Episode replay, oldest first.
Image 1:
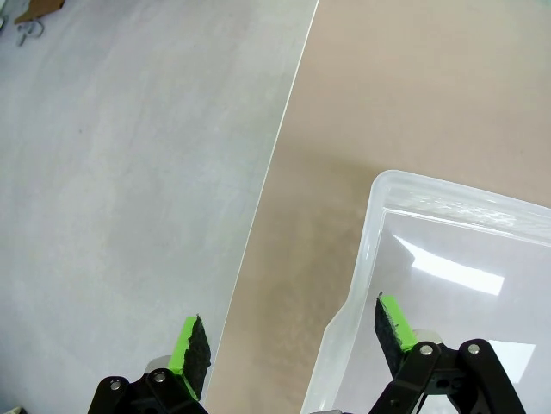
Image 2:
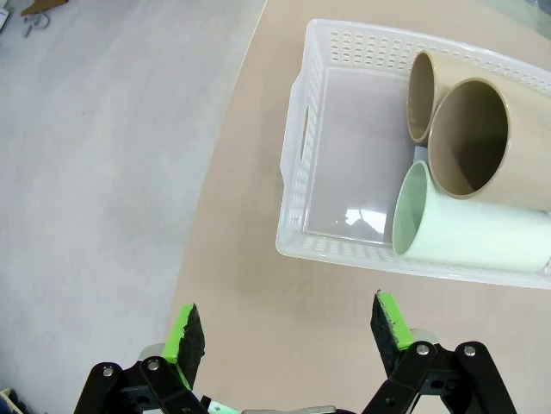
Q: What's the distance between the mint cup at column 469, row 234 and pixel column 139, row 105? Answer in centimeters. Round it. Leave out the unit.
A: 132
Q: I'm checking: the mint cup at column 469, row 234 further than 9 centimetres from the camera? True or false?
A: true
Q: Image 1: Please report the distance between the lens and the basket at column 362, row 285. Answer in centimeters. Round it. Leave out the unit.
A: 19
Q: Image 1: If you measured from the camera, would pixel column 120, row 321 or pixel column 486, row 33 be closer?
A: pixel column 486, row 33
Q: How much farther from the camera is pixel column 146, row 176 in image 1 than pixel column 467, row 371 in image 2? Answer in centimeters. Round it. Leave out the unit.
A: 94
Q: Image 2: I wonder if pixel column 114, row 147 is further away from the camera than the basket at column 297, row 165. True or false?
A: true
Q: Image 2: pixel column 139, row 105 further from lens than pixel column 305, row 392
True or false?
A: true
